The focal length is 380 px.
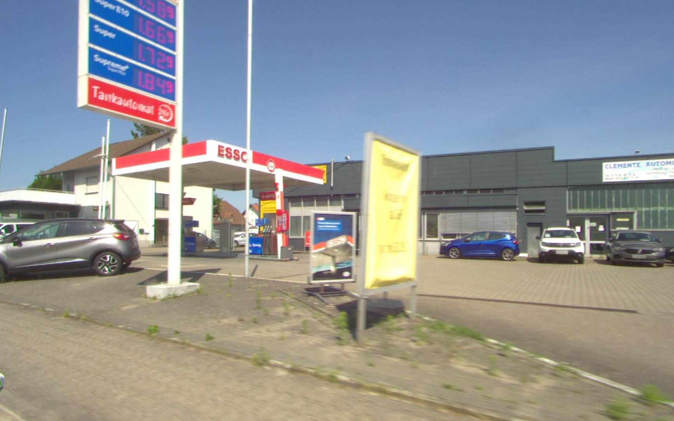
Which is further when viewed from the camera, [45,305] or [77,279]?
[77,279]

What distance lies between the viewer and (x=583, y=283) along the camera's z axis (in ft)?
32.9

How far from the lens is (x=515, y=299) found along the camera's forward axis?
759cm

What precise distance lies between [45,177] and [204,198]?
16923 millimetres

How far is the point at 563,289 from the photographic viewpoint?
895cm

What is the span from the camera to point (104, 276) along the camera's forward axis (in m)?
9.99

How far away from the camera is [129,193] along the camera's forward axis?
106 ft

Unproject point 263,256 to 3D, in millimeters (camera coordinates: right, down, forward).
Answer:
(-3462, 2120, 18153)

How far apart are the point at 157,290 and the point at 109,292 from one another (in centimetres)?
137

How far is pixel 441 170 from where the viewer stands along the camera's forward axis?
24.2 metres

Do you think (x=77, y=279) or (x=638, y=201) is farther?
(x=638, y=201)

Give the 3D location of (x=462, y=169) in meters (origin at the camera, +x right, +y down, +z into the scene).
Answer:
(7.75, -2.43, 23.74)

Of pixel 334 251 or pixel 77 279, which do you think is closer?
pixel 334 251

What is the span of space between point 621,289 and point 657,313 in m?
3.09

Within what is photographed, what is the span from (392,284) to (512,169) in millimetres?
20659

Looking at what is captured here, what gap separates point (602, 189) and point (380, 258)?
21.7 meters

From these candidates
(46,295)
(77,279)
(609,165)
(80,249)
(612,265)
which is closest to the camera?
(46,295)

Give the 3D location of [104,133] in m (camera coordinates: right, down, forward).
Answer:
(-7.81, -2.49, 13.13)

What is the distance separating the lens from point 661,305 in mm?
6842

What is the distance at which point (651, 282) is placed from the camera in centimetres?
1036

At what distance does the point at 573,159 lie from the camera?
2129cm

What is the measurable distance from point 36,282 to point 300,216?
1978 centimetres

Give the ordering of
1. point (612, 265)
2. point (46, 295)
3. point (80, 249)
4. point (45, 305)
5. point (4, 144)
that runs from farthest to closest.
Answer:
1. point (4, 144)
2. point (612, 265)
3. point (80, 249)
4. point (46, 295)
5. point (45, 305)
